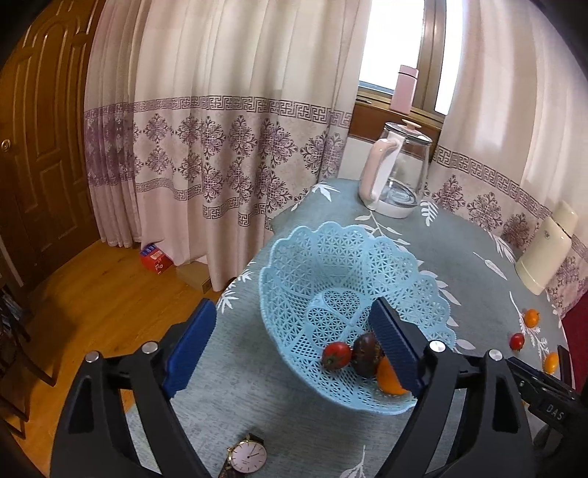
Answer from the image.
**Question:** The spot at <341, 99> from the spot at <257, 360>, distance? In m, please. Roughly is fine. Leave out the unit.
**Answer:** 0.65

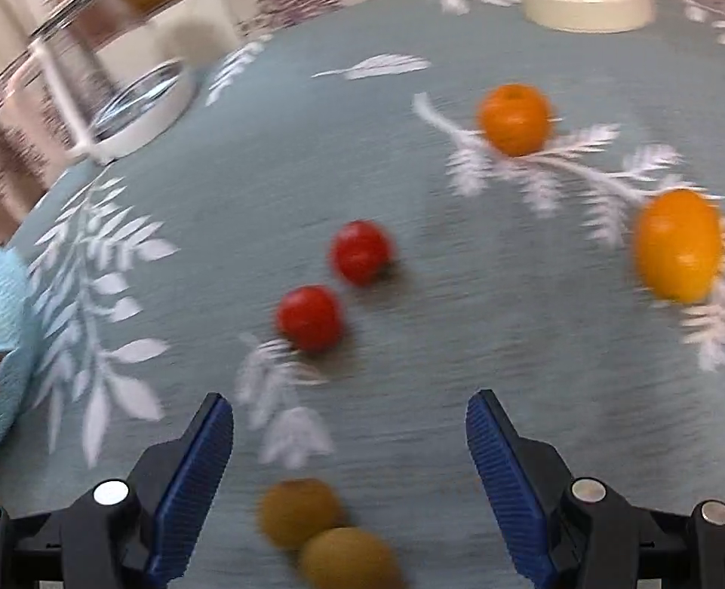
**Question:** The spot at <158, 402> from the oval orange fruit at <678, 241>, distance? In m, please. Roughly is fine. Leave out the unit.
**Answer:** 0.23

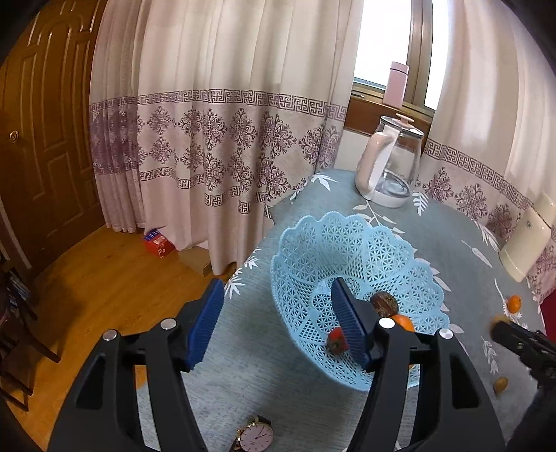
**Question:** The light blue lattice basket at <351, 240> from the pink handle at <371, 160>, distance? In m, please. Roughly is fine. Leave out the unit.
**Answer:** 0.19

